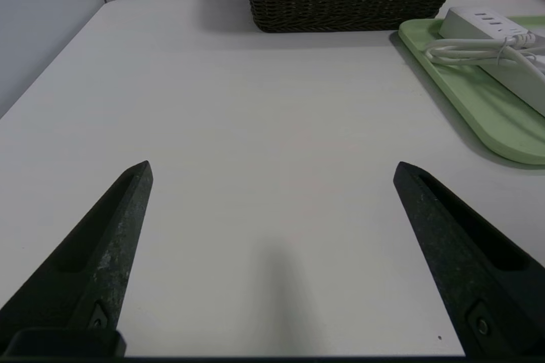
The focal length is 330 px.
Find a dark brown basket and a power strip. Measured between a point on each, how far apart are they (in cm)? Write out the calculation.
Dark brown basket: pixel (281, 15), depth ≈ 40.5 cm
Power strip: pixel (472, 21), depth ≈ 35.5 cm
Difference across the image ≈ 20.7 cm
Depth difference = 40.5 − 35.5 = 5.0 cm
Distance = √(difference across the image² + depth difference²) = √(20.7² + 5.0²) = 21.3 cm
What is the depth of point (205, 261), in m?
0.202
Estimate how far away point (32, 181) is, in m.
0.256
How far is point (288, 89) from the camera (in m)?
0.331
